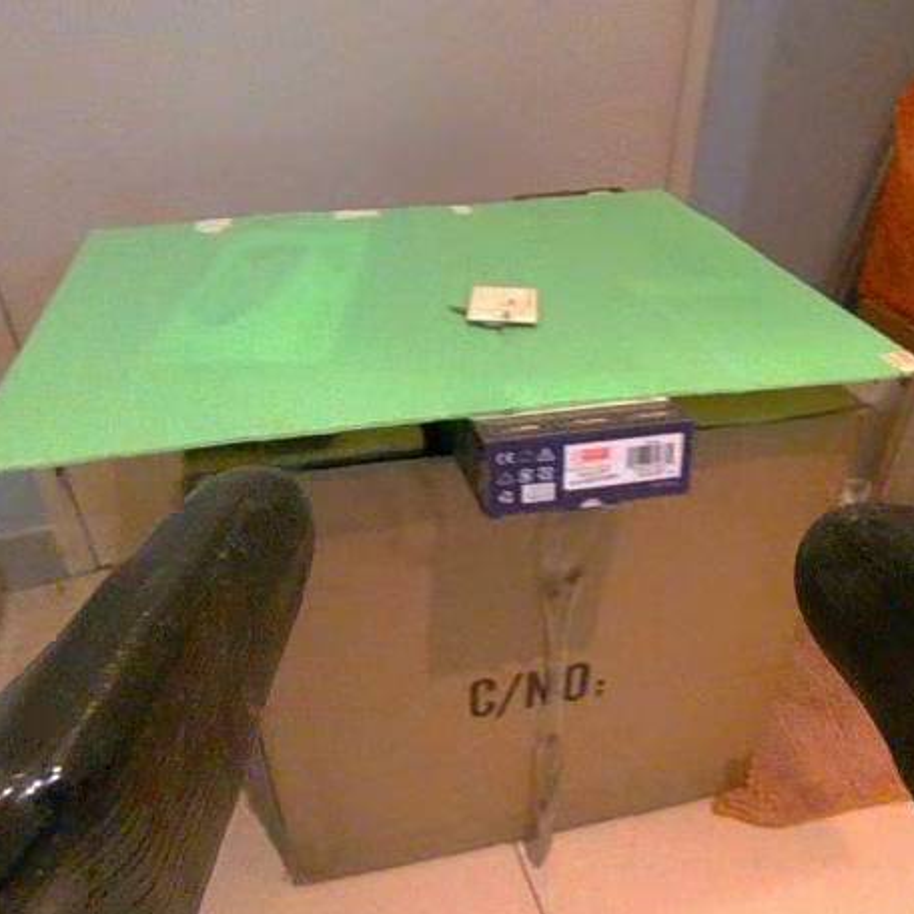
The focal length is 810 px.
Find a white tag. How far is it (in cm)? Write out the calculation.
Position in the image: (494, 305)
Edge pixels: (468, 305), (538, 305)
Size in pixels = 538 - 468 = 70 px
Real size ≈ 5.2 cm
Distance from the camera = focal length · real size / size in pixels = 810 · 5.2 / 70 = 60.2 cm
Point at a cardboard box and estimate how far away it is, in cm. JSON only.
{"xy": [445, 662], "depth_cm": 62.6}
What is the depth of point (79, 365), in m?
0.525
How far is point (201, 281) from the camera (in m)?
0.636
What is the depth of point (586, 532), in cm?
58.6
